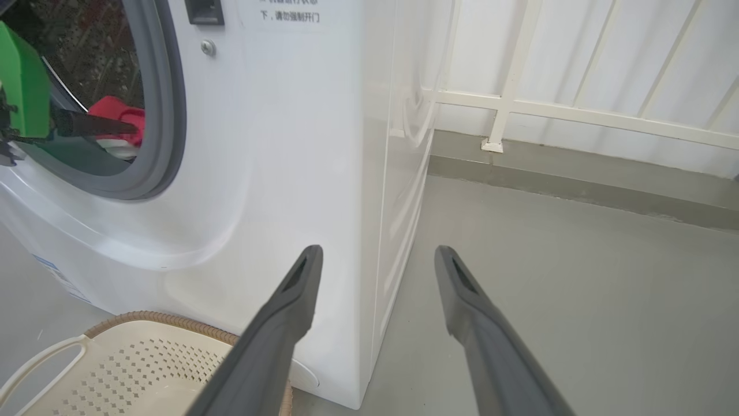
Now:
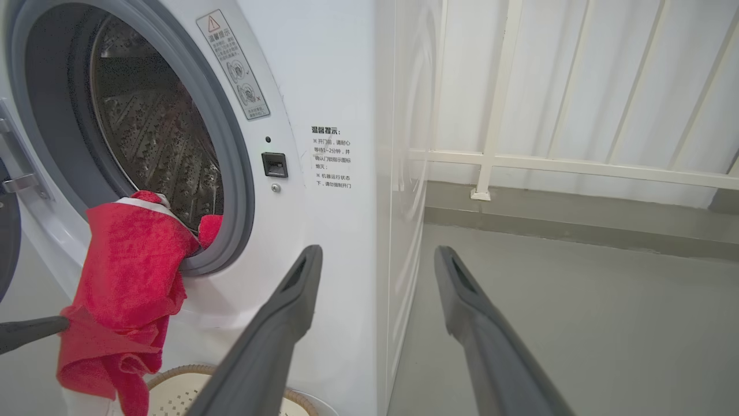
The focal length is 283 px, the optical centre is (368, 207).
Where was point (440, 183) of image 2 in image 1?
[448, 132]
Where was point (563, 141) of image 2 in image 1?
[592, 89]
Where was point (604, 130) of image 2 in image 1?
[640, 79]
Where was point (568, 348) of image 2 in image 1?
[577, 314]
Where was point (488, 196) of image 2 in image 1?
[501, 148]
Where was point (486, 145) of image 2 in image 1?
[506, 87]
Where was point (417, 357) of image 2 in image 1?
[409, 314]
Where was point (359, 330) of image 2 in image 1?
[338, 282]
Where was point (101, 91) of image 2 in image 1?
out of view
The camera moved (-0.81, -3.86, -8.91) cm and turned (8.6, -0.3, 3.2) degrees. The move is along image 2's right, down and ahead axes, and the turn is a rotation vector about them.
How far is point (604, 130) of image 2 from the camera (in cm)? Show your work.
Match in image 1: (640, 79)
Lens distortion: too large to triangulate
Estimated depth ≈ 91.8 cm
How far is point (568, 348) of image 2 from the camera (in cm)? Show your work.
Match in image 1: (577, 314)
Lens distortion: small
Without the rotation = (577, 314) rotated by (-8.6, 0.3, -3.2) degrees = (601, 353)
Shift in x = 601 − 568 = 33 px
Pixels from centre = 601 − 368 = 233 px
Depth = (focal length × move right − pixels from centre × move ahead) / shift = (283 × (-0.81) − 233 × (-8.91)) / 33 = (-229.23 − (-2076.03)) / 33 = 1846.8 / 33 = 56.0 cm
